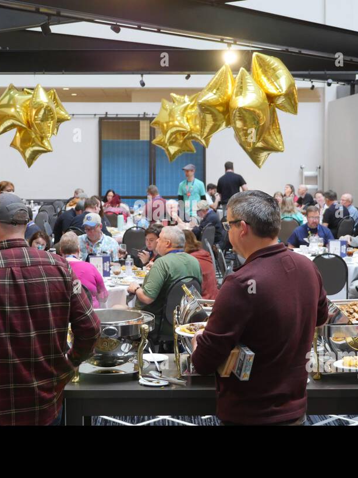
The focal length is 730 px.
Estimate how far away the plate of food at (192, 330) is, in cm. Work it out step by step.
Edge pixels: (174, 331), (205, 328)
Physical span ≈ 13.7 cm
Span in the image = sqrt((205 - 174)^2 + (331 - 328)^2) = 31 px
Depth = focal length * physical span / span in the image = 730 * 13.7 / 31 = 322.6 cm
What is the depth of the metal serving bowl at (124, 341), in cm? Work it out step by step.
Edge pixels: (87, 361), (152, 315)
Physical span ≈ 35.4 cm
Span in the image = sqrt((152 - 87)^2 + (361 - 315)^2) = 80 px
Depth = focal length * physical span / span in the image = 730 * 35.4 / 80 = 323.0 cm
